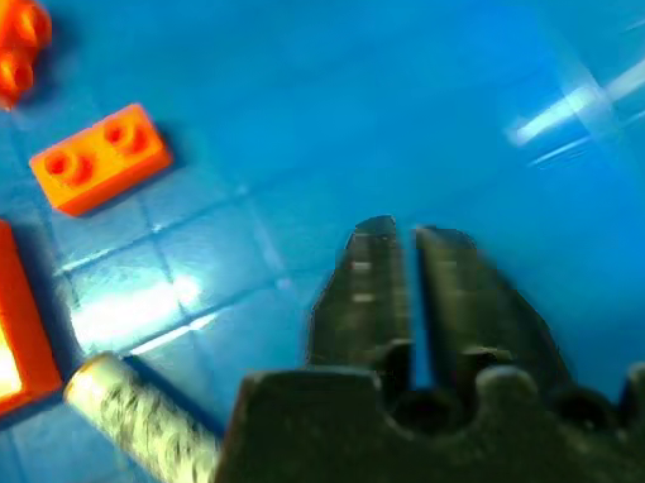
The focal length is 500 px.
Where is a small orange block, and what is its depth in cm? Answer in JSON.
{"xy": [115, 153], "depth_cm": 13.2}
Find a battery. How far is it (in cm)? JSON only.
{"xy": [132, 412], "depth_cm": 11.2}
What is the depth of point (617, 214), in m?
0.146
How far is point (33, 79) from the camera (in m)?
0.147
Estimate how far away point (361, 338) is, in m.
0.071
